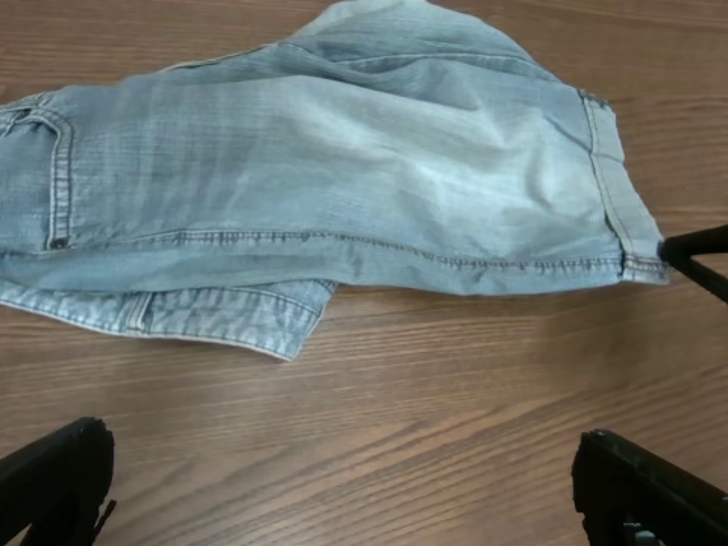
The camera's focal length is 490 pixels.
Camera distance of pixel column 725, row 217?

About 53.5 centimetres from the camera.

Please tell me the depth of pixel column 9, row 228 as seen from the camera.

It's roughly 26.1 centimetres from the lens.

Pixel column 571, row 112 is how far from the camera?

About 42.3 centimetres from the camera.

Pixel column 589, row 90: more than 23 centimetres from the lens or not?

Yes.

